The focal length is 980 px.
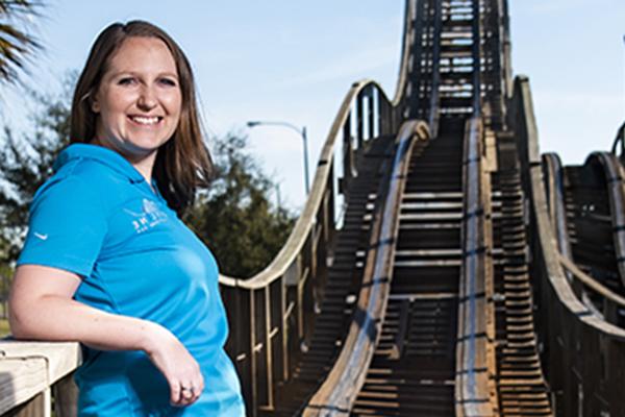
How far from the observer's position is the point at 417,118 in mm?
19359

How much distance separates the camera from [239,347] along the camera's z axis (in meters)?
7.57

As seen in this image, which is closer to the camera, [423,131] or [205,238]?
[423,131]

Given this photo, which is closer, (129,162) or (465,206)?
(129,162)

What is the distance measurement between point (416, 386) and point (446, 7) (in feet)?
55.0

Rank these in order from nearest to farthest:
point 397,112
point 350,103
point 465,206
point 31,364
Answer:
point 31,364, point 465,206, point 350,103, point 397,112

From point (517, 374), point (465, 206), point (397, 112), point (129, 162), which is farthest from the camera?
point (397, 112)

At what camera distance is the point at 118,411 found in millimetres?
1477

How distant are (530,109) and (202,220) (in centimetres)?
1228

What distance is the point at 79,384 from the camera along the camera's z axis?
1.52 meters

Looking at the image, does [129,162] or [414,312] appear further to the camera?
[414,312]

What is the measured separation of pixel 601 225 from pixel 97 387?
44.3ft

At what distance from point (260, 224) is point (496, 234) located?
44.3 ft

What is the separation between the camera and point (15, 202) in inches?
853

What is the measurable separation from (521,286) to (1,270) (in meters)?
24.1

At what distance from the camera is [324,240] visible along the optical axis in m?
12.2

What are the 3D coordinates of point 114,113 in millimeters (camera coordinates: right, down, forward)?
(-337, -162, 1666)

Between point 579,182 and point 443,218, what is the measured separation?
4908mm

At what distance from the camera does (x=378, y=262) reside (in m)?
10.4

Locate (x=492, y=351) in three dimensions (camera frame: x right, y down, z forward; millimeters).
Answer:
(1632, 1301, 8898)

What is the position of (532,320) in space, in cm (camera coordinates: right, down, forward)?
(234, 119, 1039)

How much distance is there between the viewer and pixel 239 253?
953 inches

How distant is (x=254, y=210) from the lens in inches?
977
